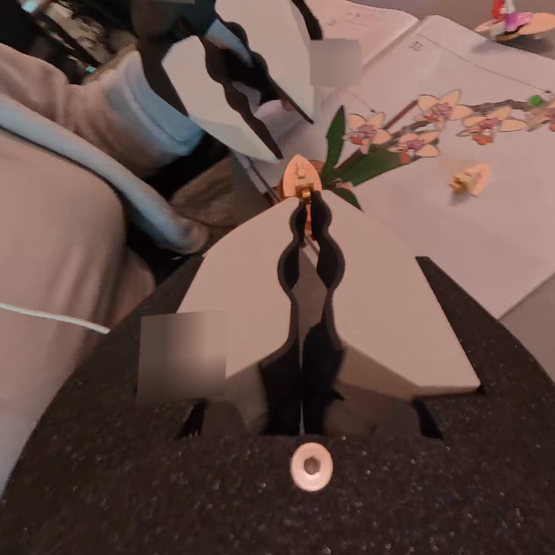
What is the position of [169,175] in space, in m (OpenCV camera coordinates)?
(-0.118, -0.117, 0.385)

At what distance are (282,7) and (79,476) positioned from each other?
165 millimetres

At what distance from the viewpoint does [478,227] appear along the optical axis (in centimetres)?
15.2

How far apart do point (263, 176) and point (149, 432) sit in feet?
0.701

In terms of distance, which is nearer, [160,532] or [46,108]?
[160,532]

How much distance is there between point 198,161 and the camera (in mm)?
390

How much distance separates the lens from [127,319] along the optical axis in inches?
3.23

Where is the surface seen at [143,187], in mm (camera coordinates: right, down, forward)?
(-109, -78, 292)

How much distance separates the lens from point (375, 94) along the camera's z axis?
0.224 meters

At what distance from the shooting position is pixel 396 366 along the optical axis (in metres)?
0.068

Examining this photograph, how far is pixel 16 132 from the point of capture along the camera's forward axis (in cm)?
24.6

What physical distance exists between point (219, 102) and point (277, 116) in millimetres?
133

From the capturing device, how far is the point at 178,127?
30.6 centimetres

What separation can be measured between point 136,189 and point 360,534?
0.290 metres

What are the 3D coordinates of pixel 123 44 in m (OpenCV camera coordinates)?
(-1.593, -2.443, 3.453)

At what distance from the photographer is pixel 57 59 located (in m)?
2.209

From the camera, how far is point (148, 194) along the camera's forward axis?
0.965 ft

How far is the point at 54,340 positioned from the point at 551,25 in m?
0.325

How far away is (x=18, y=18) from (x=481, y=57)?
2.533 metres
